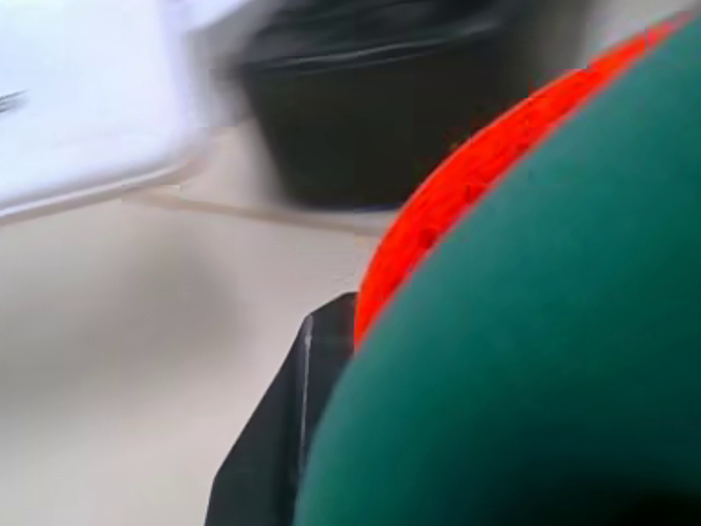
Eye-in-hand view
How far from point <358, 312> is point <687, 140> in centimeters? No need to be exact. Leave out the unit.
4
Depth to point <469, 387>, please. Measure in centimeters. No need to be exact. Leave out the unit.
5
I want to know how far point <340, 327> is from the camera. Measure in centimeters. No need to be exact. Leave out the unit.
9
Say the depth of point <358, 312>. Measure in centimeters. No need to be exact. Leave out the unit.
8
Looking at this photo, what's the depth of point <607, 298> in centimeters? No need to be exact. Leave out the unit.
5
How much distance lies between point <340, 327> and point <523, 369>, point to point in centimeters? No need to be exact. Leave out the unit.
3
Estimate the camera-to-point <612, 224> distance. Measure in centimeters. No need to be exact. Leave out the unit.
5
